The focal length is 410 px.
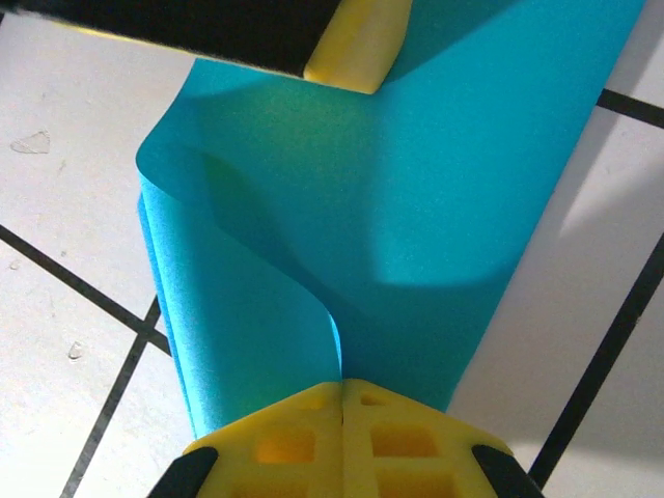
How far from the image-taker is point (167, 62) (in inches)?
4.59

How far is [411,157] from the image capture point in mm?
96

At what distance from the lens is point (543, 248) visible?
0.089 m

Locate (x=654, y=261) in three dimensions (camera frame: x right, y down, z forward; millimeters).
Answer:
(66, 2, 83)

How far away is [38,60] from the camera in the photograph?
12.9 centimetres

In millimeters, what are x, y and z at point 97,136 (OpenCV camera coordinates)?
(-70, -35, 121)

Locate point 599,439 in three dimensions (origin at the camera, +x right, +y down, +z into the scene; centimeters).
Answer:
(5.5, 3.8, 8.4)

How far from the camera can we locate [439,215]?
0.305 ft

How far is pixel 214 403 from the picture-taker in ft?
0.326

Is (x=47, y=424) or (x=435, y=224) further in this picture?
(x=47, y=424)

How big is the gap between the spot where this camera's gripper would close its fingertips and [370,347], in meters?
0.015

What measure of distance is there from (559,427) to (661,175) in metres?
0.057

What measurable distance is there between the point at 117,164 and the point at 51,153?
0.026 m

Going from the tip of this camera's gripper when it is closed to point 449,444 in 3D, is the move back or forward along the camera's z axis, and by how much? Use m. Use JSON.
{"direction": "back", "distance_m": 0.029}

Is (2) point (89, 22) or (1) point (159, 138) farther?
(1) point (159, 138)

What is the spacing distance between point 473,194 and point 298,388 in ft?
0.197

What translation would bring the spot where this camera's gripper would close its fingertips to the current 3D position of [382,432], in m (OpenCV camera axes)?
(0.007, -0.004, -0.023)

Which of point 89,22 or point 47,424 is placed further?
point 47,424

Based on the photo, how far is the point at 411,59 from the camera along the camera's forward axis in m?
0.097

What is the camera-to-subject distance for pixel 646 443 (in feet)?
0.268

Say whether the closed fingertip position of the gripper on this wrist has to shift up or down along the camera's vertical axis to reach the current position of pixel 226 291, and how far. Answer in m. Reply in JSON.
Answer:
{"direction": "up", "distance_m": 0.025}

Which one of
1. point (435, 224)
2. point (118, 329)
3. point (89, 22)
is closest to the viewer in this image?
point (89, 22)

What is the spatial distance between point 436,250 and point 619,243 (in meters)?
0.038

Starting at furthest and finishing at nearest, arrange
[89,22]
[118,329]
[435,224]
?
[118,329]
[435,224]
[89,22]

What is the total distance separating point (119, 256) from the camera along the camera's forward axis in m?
0.117
